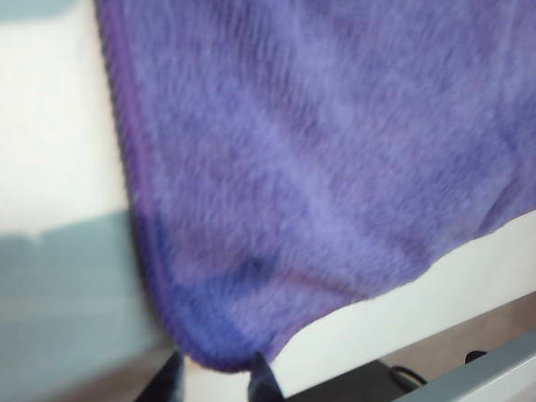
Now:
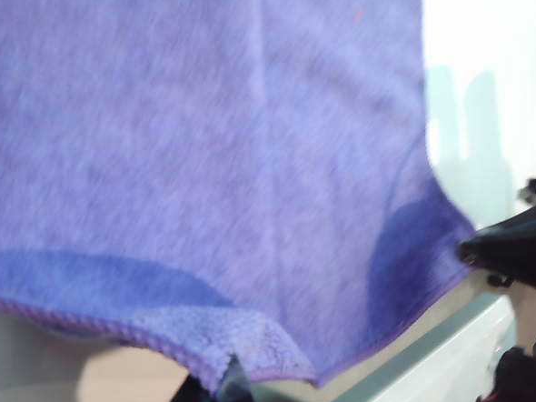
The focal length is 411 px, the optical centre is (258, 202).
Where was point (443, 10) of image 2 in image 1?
out of view
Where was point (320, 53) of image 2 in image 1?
out of view
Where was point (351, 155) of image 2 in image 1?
out of view
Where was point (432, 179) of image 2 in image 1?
out of view
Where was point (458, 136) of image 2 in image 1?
out of view
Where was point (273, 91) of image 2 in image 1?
out of view
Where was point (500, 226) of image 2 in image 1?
out of view
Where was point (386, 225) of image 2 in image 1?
out of view
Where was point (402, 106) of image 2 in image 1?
out of view
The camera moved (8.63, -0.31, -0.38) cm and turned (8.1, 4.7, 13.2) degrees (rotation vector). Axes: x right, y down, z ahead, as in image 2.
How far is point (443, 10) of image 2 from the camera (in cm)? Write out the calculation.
Match in image 1: out of view, so can't triangulate
Depth ≈ 29.3 cm
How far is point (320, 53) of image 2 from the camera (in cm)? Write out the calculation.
Match in image 1: out of view, so can't triangulate
Depth ≈ 21.3 cm
